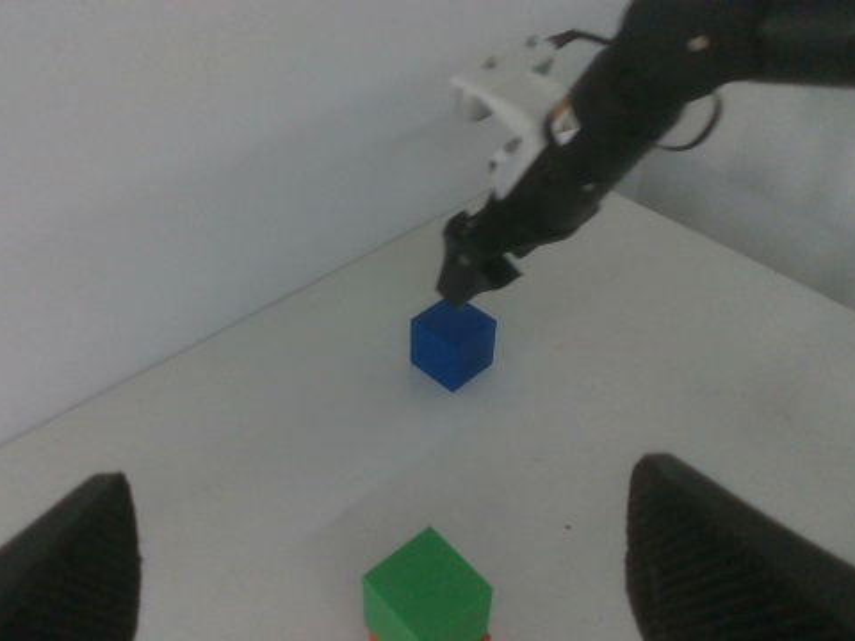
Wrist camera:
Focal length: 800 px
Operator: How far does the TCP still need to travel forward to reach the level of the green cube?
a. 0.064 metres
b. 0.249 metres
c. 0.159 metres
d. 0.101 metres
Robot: b.
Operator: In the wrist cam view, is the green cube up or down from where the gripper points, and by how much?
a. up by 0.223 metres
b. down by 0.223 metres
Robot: b.
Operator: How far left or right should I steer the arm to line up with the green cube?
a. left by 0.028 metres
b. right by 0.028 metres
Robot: b.
